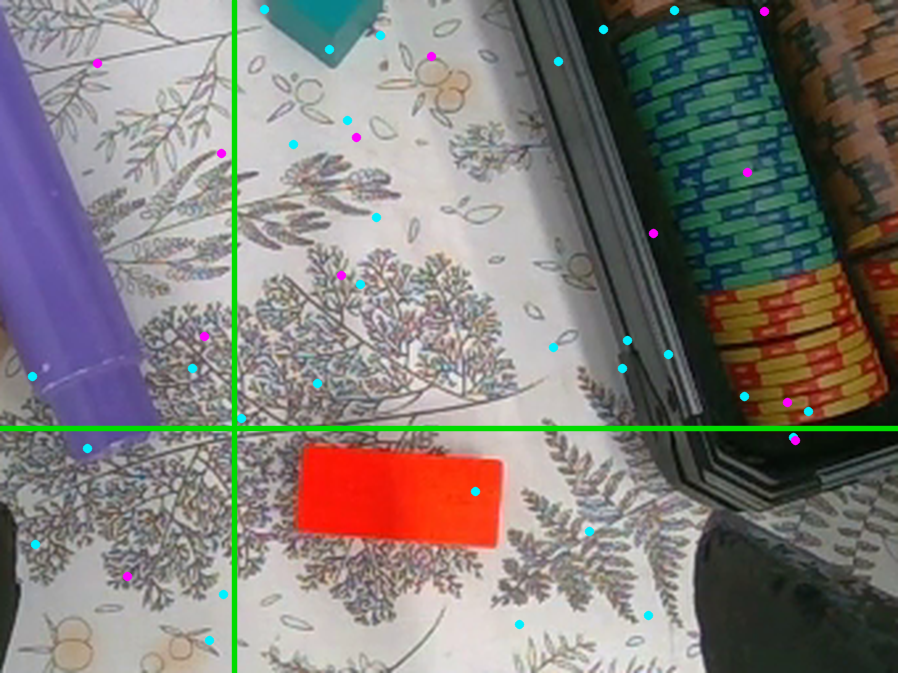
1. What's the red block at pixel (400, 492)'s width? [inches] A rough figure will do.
1
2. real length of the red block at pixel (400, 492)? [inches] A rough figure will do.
2
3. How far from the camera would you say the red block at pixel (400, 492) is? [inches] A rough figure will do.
12
